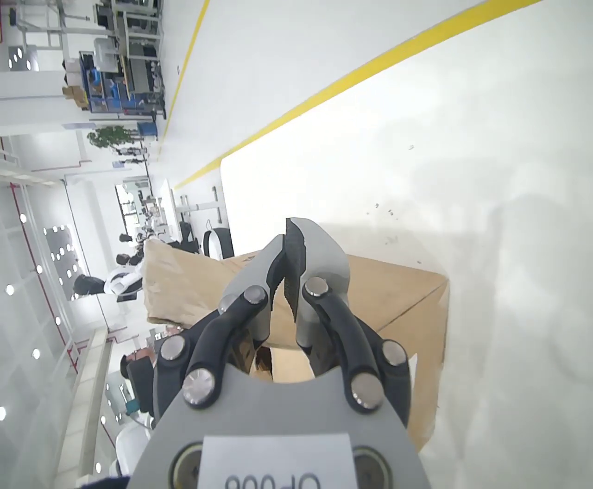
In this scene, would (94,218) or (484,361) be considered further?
(94,218)

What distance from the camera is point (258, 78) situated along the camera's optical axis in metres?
1.512

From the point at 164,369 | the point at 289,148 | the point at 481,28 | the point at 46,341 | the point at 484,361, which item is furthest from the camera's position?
the point at 46,341

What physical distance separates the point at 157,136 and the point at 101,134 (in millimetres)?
1176

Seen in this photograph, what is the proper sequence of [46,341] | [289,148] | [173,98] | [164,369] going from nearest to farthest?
[164,369], [289,148], [173,98], [46,341]

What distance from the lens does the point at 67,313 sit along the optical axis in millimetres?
5385

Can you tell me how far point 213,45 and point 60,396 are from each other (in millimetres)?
6919

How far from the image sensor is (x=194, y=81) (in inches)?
103.83

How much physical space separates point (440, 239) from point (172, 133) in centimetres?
520.4

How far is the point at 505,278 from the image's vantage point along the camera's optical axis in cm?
18.0

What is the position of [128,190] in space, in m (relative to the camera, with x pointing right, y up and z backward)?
(-4.306, 1.267, -5.872)

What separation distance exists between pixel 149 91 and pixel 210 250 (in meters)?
3.945

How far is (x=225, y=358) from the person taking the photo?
0.215 feet

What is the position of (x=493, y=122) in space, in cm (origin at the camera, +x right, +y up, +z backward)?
(16.2, 9.1, -16.1)

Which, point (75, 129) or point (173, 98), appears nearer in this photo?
point (173, 98)

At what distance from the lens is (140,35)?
11.197ft

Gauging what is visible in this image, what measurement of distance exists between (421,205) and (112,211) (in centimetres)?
735.2

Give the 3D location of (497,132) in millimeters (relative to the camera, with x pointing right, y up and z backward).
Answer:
(164, 83, -161)

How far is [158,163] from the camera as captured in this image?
19.319ft

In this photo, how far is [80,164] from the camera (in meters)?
5.237

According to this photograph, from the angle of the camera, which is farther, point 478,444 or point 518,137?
point 478,444

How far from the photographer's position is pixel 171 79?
3.589 meters

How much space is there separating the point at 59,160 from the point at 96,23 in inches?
128.17
